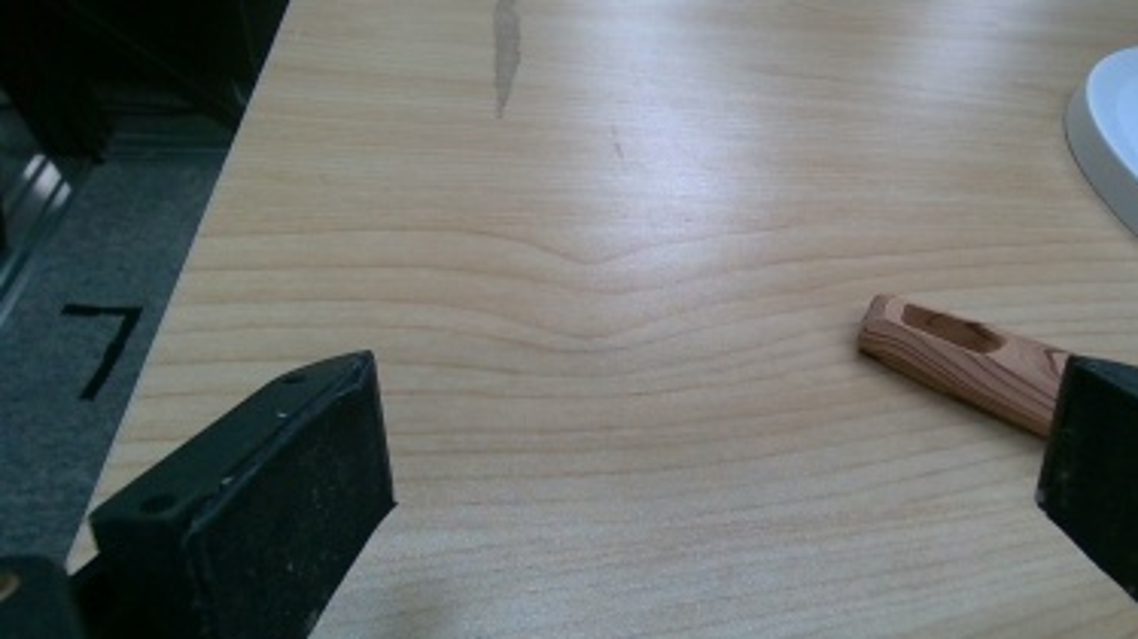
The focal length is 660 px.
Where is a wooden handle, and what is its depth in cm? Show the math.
Location: (987, 366)
Opposite edges: (951, 393), (974, 324)
Span in the image = sqrt((974 - 951)^2 + (393 - 324)^2) = 73 px
Real span: about 1.7 cm
Distance from the camera = focal length * real span / span in the image = 660 * 1.7 / 73 = 15.4 cm
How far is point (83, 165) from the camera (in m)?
1.164
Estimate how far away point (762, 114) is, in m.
0.221
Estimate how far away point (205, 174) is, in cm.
119.2
